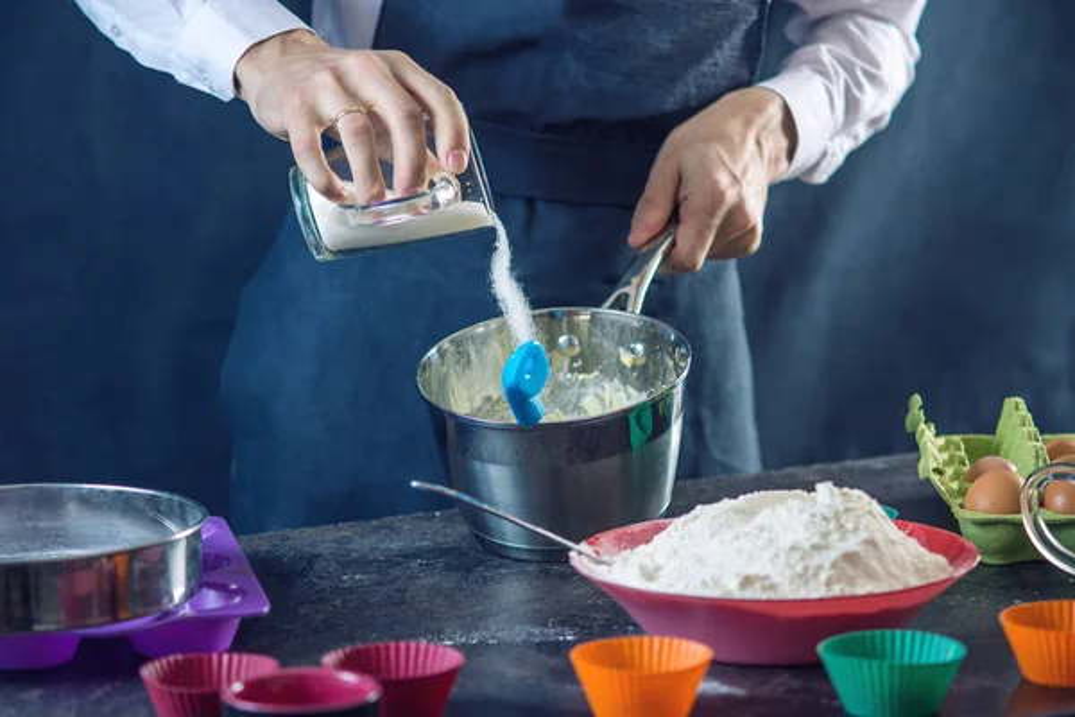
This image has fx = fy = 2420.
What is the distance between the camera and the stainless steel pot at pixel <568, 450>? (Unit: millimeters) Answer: 1428 millimeters.
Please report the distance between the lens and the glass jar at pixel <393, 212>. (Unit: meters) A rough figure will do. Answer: Maybe 1.47 meters.
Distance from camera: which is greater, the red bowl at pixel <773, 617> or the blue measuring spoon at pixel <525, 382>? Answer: My answer is the blue measuring spoon.
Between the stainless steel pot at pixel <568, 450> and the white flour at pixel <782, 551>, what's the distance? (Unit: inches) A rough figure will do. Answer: Close to 8 inches.
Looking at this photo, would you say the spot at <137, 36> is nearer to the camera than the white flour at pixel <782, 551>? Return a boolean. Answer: False
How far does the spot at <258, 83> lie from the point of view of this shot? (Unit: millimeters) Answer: The depth is 1568 millimeters.
